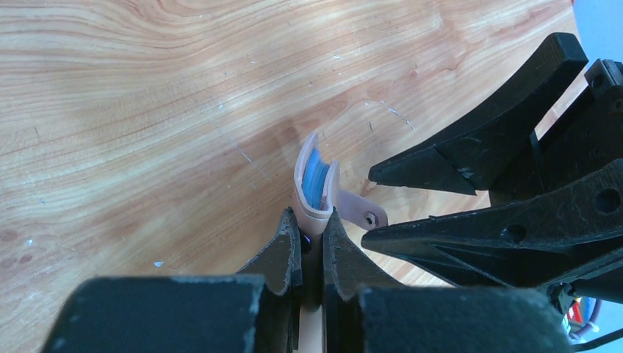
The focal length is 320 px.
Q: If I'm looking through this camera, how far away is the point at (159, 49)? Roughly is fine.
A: About 0.16 m
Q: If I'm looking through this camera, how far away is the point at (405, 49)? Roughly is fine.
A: About 0.27 m
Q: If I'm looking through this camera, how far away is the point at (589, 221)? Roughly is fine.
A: About 0.10 m
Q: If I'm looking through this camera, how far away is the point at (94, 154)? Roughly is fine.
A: About 0.15 m
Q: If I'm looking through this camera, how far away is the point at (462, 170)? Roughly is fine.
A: About 0.19 m
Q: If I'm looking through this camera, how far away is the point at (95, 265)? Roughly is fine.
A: About 0.14 m
